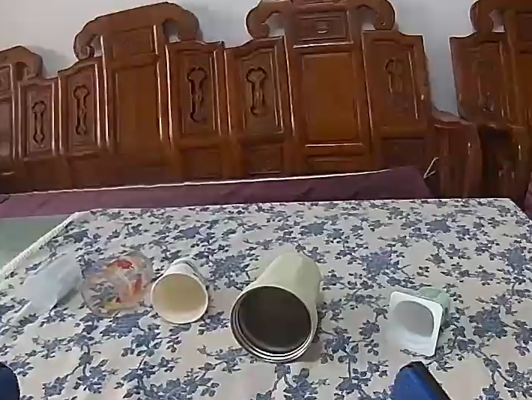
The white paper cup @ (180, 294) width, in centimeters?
I'd put it at 7.4 cm.
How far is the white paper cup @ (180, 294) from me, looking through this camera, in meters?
The depth is 0.583 m.
